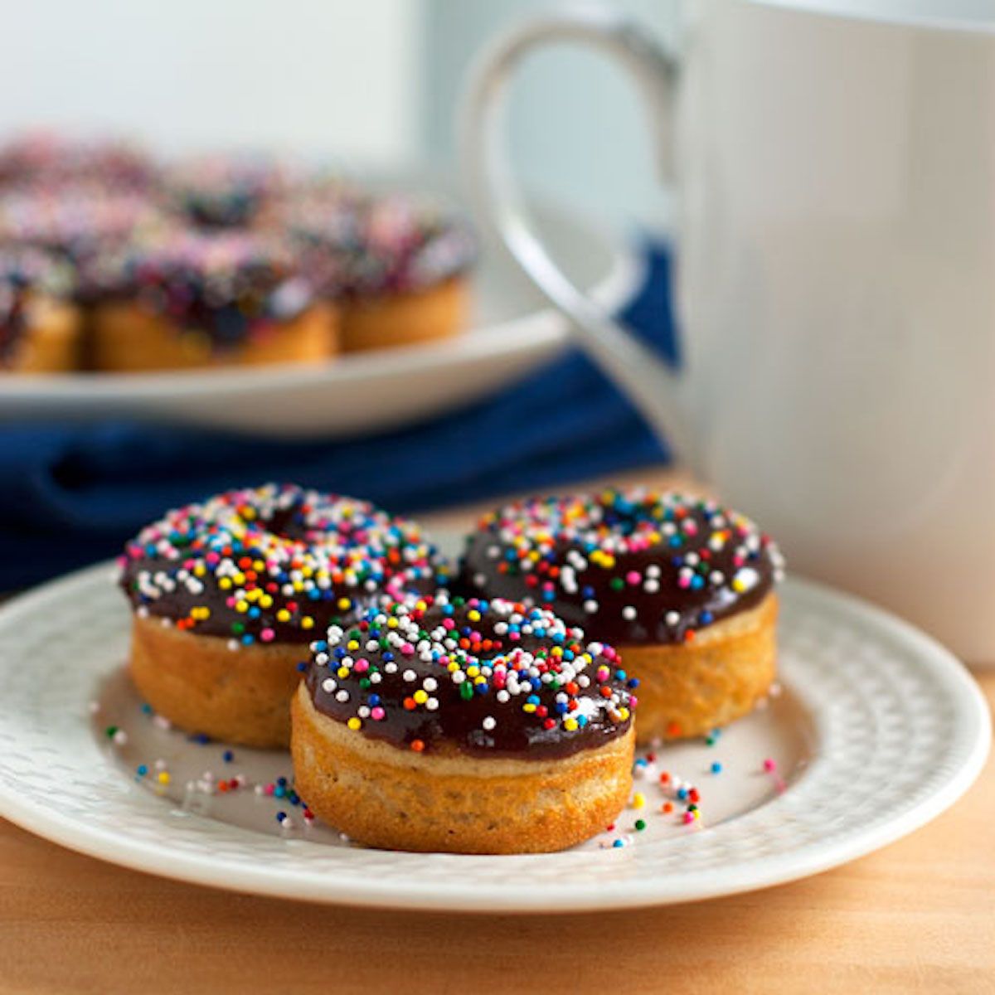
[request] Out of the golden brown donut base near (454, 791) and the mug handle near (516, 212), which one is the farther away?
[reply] mug handle
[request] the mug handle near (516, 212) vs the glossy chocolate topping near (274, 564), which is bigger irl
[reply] mug handle
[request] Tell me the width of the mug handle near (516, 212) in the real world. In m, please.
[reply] 0.037
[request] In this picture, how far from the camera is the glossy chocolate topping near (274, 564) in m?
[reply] 0.426
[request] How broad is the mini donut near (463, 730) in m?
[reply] 0.050
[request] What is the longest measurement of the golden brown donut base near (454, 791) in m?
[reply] 0.048
